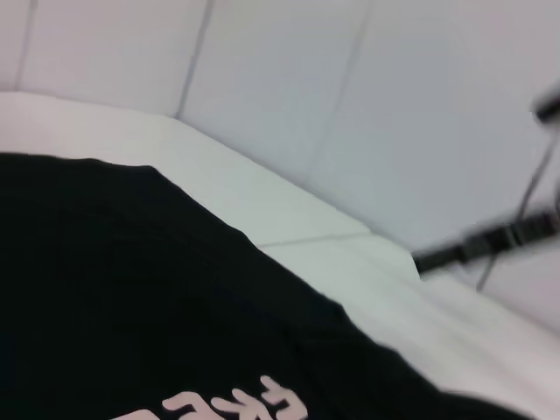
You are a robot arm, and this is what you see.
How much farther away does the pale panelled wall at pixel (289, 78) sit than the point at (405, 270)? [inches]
8.8 in
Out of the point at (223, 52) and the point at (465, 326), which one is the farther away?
the point at (223, 52)
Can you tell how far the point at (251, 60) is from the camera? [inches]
42.9 in
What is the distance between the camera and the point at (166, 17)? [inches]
42.2 in
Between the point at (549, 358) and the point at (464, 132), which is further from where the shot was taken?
the point at (464, 132)
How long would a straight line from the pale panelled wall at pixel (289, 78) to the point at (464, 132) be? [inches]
13.9 in
